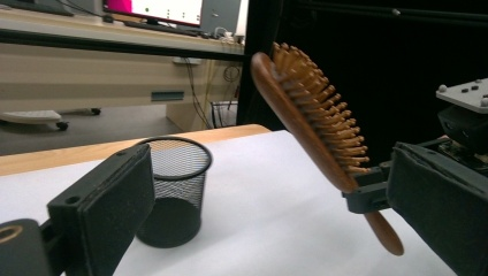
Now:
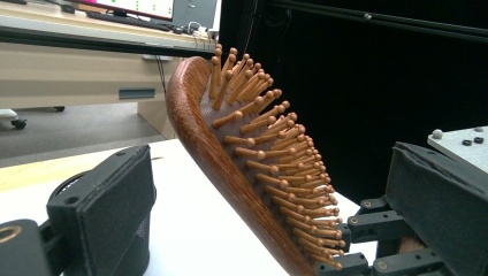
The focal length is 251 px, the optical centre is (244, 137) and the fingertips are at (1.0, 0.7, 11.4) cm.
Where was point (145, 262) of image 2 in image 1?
[196, 230]
